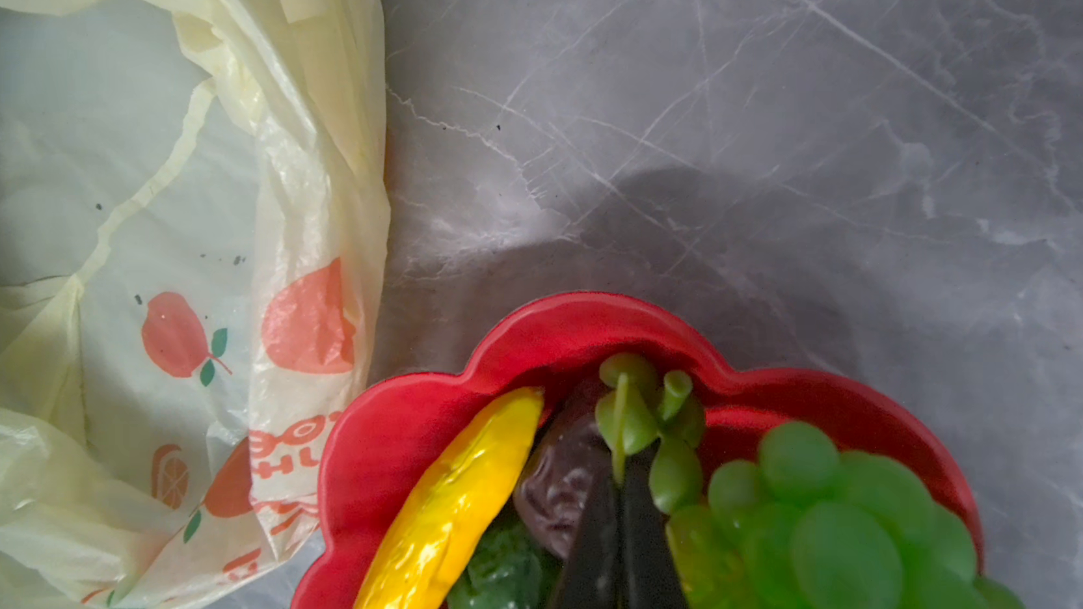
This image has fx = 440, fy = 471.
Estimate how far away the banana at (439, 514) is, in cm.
15.4
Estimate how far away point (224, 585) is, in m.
0.180
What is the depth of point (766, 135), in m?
0.165
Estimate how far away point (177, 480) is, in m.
0.239
